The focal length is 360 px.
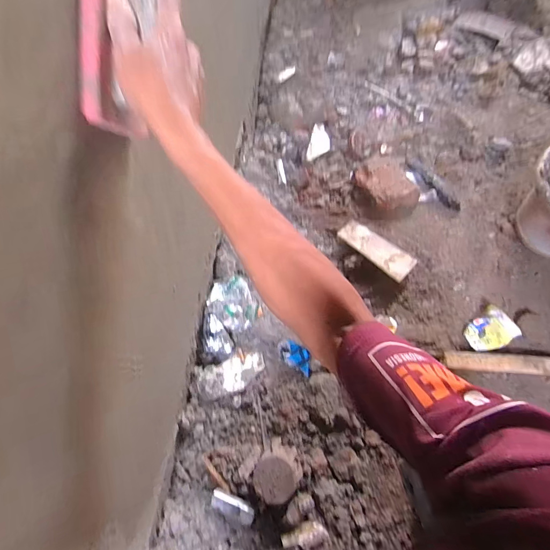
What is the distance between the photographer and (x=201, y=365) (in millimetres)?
794

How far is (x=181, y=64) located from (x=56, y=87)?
0.101m

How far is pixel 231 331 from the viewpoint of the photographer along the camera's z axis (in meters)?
0.806

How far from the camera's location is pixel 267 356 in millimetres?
816

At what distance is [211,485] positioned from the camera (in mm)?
698

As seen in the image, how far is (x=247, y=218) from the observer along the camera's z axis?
32.2 centimetres

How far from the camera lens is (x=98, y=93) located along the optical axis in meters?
0.311

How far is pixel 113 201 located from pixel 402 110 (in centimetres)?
97.5

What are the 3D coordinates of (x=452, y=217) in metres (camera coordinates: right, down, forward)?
(0.449, -0.146, 0.906)

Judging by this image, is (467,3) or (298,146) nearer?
(298,146)

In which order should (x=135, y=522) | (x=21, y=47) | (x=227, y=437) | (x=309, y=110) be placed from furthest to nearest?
(x=309, y=110) > (x=227, y=437) > (x=135, y=522) > (x=21, y=47)

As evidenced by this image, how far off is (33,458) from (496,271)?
0.928 meters

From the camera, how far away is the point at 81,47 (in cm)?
29.7

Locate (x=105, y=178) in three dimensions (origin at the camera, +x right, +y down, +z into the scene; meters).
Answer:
(-0.167, -0.095, 0.353)

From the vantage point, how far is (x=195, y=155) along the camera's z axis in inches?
12.04

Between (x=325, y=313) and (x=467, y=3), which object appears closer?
(x=325, y=313)

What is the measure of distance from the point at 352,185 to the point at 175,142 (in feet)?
2.342

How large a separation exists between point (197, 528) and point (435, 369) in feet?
2.117

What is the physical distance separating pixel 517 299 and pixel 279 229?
749 mm

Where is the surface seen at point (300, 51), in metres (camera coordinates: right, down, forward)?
(0.084, -0.735, 1.174)

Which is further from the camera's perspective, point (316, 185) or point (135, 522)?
point (316, 185)

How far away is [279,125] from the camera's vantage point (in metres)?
1.072

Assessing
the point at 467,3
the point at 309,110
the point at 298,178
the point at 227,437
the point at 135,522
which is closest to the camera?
the point at 135,522
